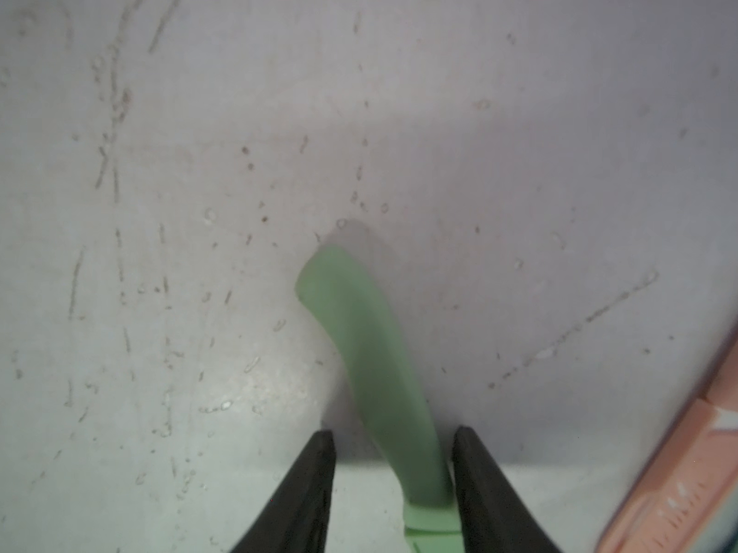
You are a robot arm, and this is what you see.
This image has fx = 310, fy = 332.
From the viewpoint of this photo, the point at 398,471 is 96 mm away.
Of the point at 330,147 and the point at 42,409, the camera is closer to the point at 330,147.
The point at 662,342 appears at a camera distance of 85 mm.
The range from the camera to the point at 60,516 is 114 mm.
